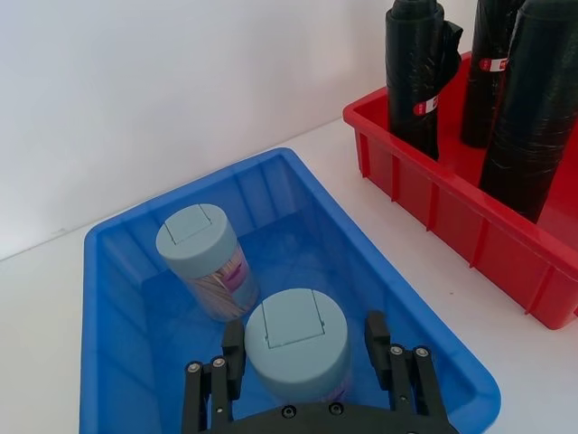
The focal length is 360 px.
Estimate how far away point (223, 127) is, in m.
0.401
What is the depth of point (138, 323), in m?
0.260
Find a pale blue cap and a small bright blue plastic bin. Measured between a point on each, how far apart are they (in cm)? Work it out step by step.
Pale blue cap: pixel (295, 349), depth ≈ 16.1 cm
Small bright blue plastic bin: pixel (272, 193), depth ≈ 31.6 cm
Gap in the image plane ≈ 8.0 cm
Depth gap = 31.6 - 16.1 = 15.5 cm
Distance = √(gap in the image plane² + depth gap²) = √(8.0² + 15.5²) = 17.4 cm
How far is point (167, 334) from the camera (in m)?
0.266
